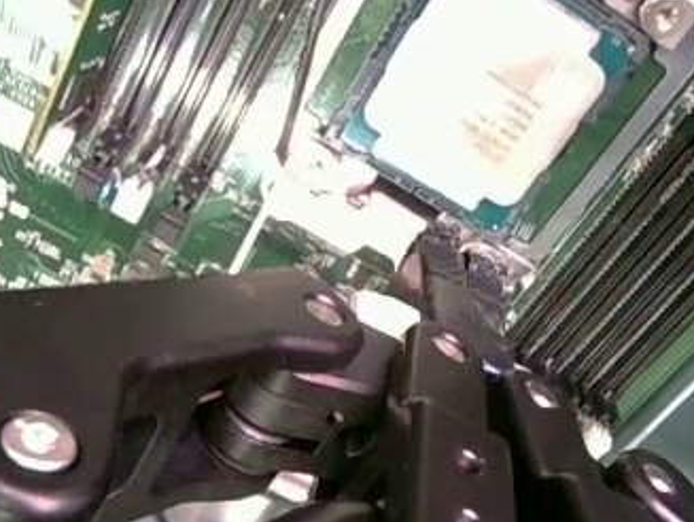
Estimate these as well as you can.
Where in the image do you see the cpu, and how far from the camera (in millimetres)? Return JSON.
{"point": [493, 75], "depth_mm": 189}

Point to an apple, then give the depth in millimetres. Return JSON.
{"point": null, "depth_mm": null}

